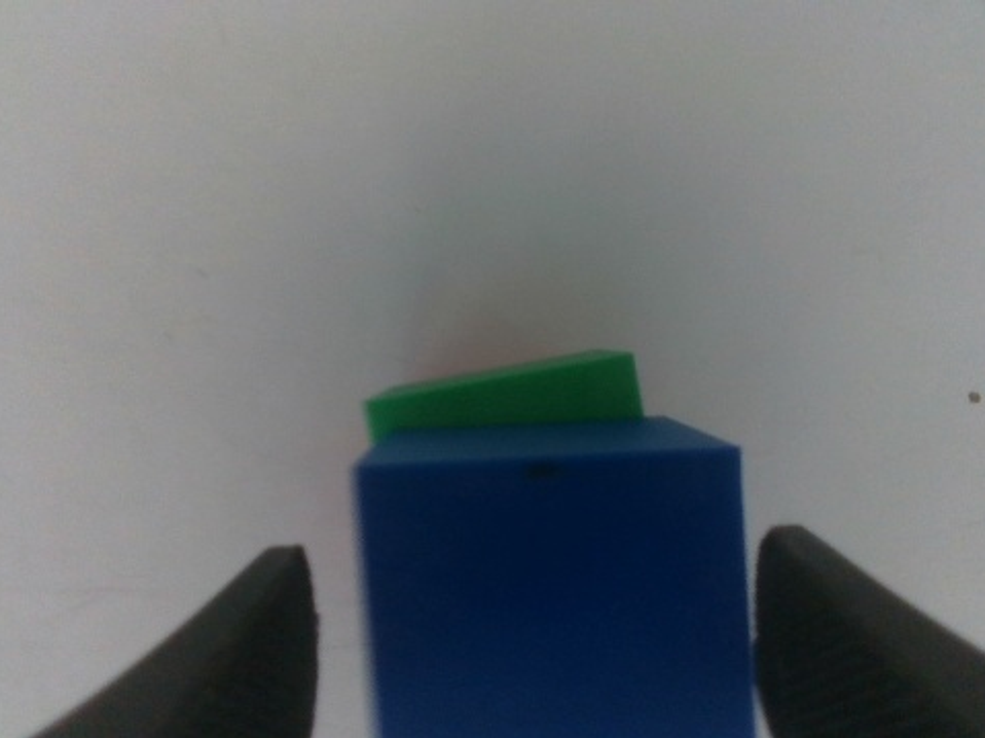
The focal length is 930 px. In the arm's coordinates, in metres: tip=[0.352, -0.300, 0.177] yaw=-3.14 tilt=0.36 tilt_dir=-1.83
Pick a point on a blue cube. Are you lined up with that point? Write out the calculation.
Blue cube: pixel (554, 597)
Spot straight below the gripper: (544, 612)
Offset right in the picture ≈ 0.000 m
Offset up in the picture ≈ 0.004 m
Picture right, in the arm's axes = (cos(yaw), sin(yaw)) = (cos(-3.14), sin(-3.14)) = (-1.000, -0.002)
Picture up, in the arm's axes = (-sin(yaw), cos(yaw)) = (0.002, -1.000)
Move = offset right * picture right + offset up * picture up = 0.000 * (-1.000, -0.002) + 0.004 * (0.002, -1.000) = (0.000, -0.004) m
Goal = tip + move = (0.352, -0.300) + (0.000, -0.004) = (0.352, -0.304) m
Length of the move = sqrt(0.000^2 + (-0.004)^2) = 0.004 m
Lined up (within 0.02 m)? 0.004 < 0.02, so yes
